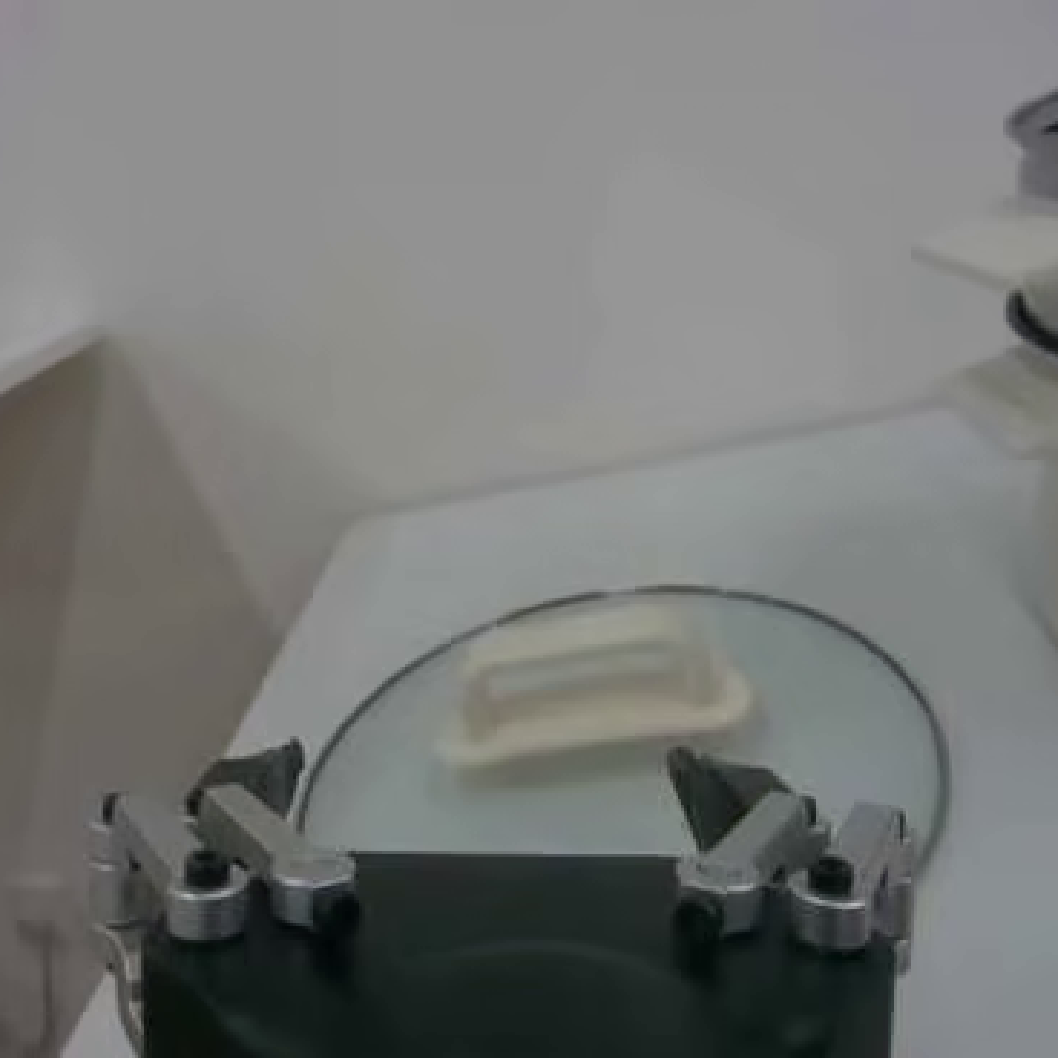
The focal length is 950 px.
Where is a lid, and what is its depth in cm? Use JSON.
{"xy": [843, 731], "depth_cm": 40.3}
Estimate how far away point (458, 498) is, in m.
0.761
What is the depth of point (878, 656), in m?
0.439
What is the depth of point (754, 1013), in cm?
12.6
